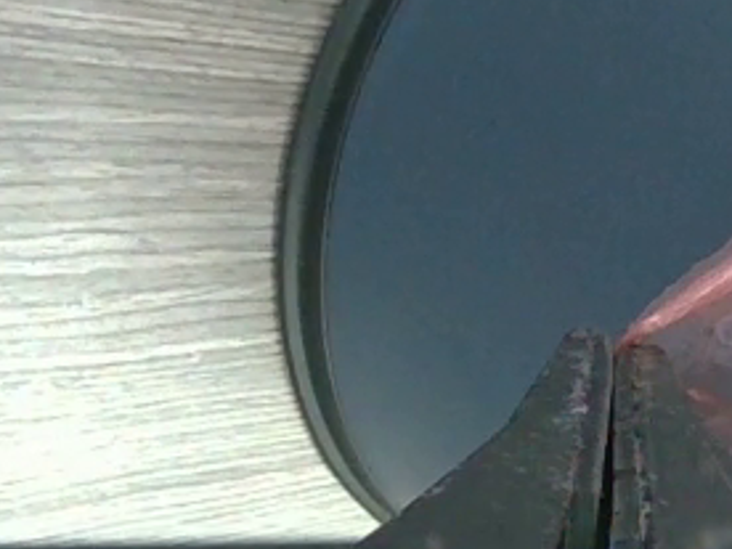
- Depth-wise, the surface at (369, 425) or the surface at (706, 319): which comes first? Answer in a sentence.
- In the depth comparison of the surface at (369, 425) and the surface at (706, 319), the closer one is the surface at (706, 319).
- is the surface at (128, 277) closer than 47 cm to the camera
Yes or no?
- yes
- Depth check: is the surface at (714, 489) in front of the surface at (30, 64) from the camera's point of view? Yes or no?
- yes
